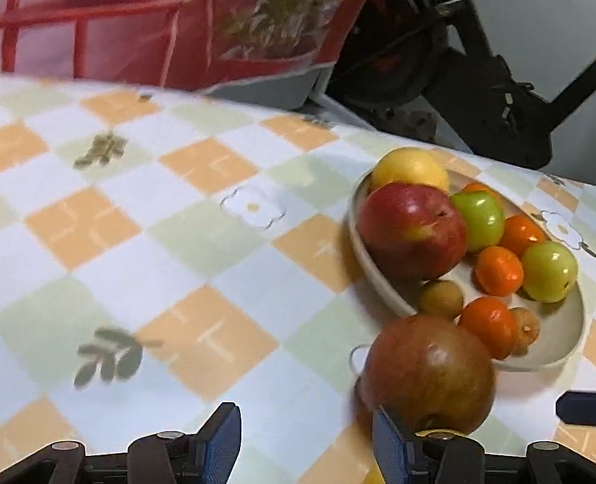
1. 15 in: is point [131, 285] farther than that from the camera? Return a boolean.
False
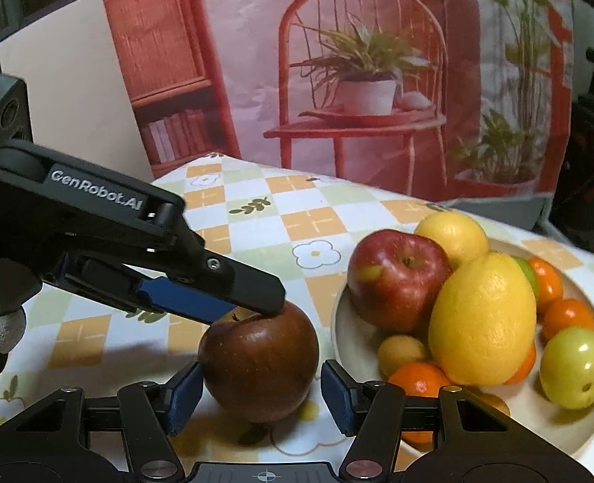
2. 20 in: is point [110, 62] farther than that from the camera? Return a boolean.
True
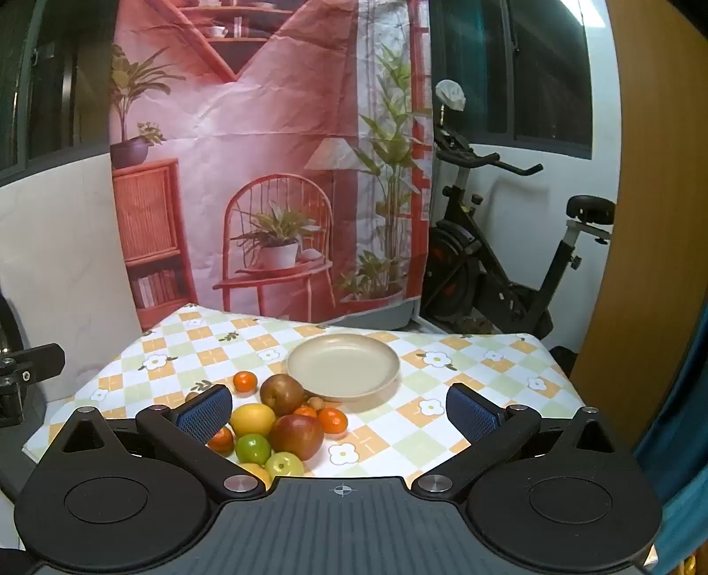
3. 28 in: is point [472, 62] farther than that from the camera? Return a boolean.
True
